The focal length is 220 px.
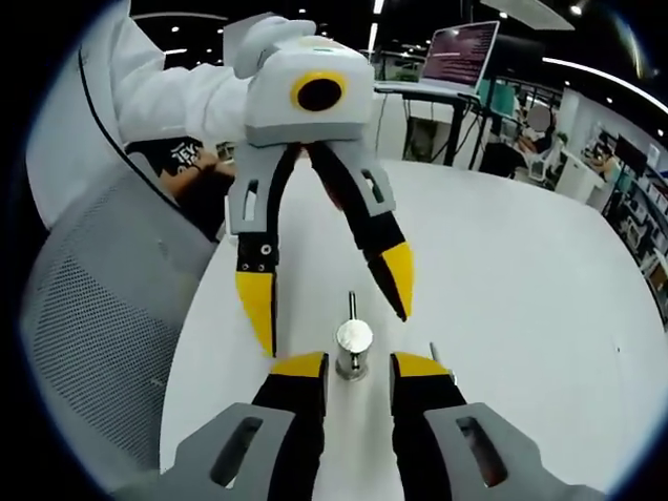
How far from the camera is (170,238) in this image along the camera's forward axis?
0.21 m

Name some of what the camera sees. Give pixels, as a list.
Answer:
- monitor (460,46)

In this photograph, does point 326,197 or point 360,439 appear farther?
point 326,197

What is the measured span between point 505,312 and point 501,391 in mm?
88

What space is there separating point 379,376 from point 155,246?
25.9 centimetres

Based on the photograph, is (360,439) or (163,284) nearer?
(360,439)

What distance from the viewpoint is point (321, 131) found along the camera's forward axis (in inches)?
4.91

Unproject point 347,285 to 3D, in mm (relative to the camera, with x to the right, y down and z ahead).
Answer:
(13, 34, 216)

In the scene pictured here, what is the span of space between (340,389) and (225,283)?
6.24 inches

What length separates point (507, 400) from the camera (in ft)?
0.38

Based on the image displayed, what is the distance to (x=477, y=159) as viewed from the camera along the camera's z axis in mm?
1599

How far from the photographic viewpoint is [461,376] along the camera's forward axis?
5.57 inches

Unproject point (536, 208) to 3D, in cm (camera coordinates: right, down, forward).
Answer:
(43.8, -9.8, 33.4)

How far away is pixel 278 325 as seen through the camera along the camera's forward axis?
18.6 cm

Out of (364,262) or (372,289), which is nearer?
(372,289)

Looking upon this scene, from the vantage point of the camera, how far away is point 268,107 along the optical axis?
98mm

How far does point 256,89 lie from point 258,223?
0.07 meters

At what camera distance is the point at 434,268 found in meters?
0.23
